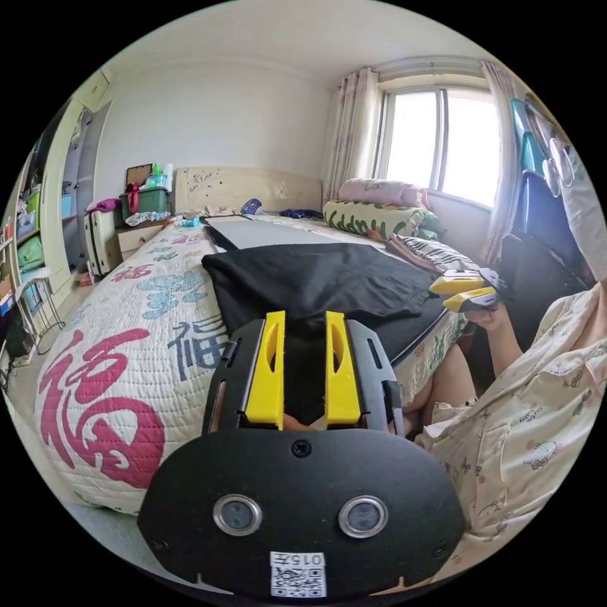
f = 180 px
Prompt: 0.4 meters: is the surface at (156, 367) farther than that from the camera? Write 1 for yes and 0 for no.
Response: 0

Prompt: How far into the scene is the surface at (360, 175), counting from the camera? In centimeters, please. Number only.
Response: 231.1

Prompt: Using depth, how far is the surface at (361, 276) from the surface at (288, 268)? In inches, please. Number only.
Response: 8.0

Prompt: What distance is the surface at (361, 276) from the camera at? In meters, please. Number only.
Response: 0.474

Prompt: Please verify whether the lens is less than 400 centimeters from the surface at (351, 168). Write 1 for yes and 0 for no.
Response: 1

